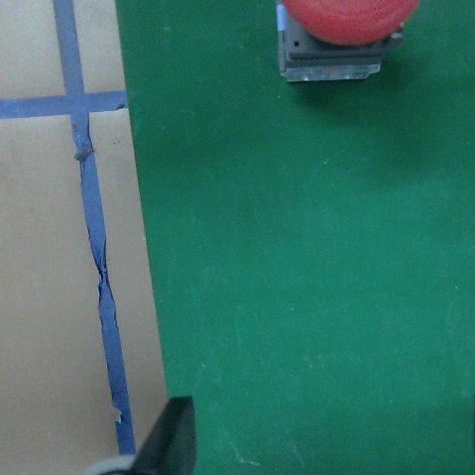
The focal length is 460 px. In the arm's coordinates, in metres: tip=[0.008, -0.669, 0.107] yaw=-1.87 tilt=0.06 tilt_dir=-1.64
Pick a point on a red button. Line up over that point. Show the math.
Red button: at (340, 22)
Going straight down, the gripper lands at: (320, 366)
Gap right in the image ≈ 0.002 m
Gap up in the image ≈ 0.119 m
Image right, in the arm's axes = (cos(yaw), sin(yaw)) = (cos(-1.87), sin(-1.87)) = (-0.295, -0.956)
Image up, in the arm's axes = (-sin(yaw), cos(yaw)) = (0.956, -0.295)
Move = gap right · image right + gap up · image up = 0.002 · (-0.295, -0.956) + 0.119 · (0.956, -0.295) = (0.113, -0.037) m
Target = tip + move = (0.008, -0.669) + (0.113, -0.037) = (0.121, -0.706) m
Length of the move = √(0.113² + (-0.037)²) = 0.119 m
Already lined up (within 0.02 m)? 0.119 ≥ 0.02, so no
